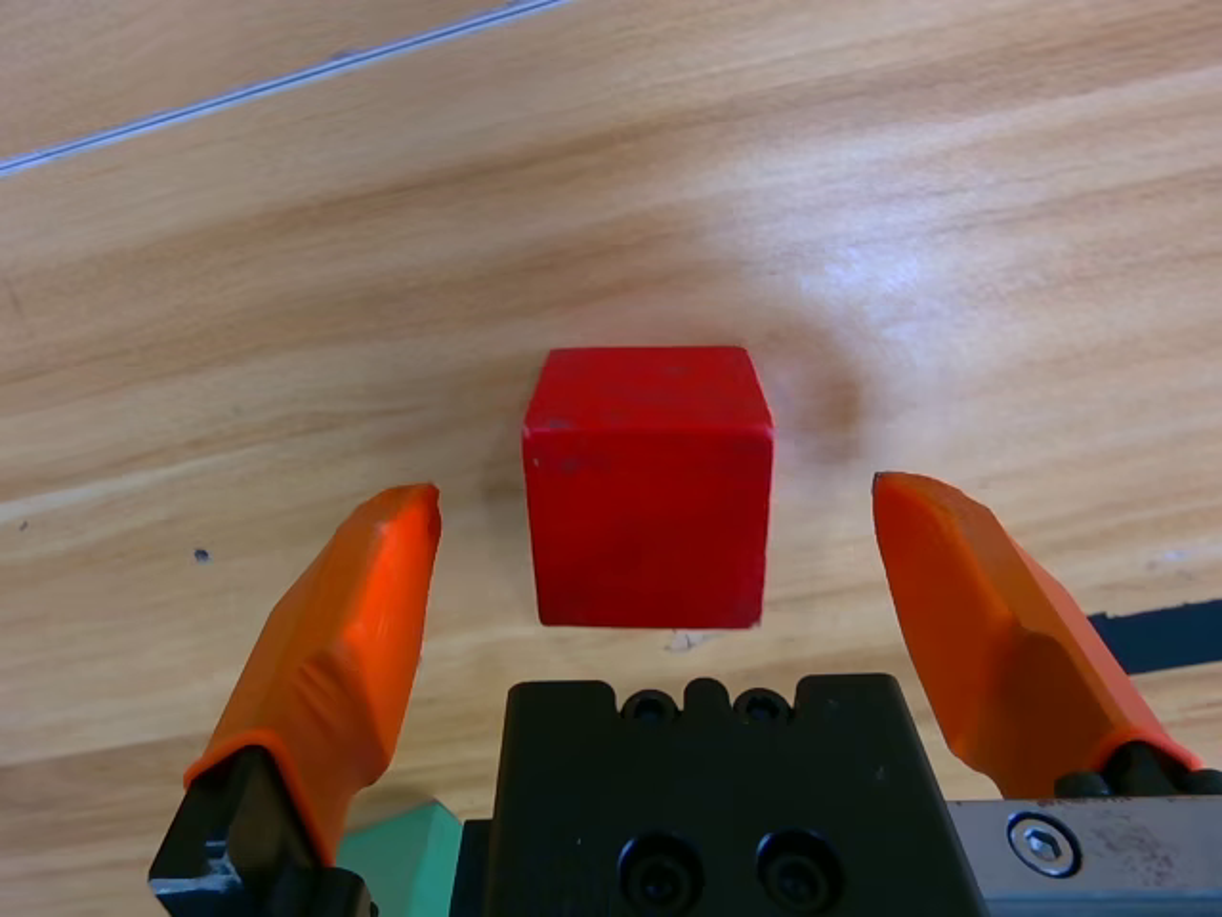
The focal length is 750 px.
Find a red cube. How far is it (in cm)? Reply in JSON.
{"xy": [650, 482], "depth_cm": 12.1}
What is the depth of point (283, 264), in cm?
14.8
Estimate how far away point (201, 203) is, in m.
0.143
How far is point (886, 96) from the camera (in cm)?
13.1
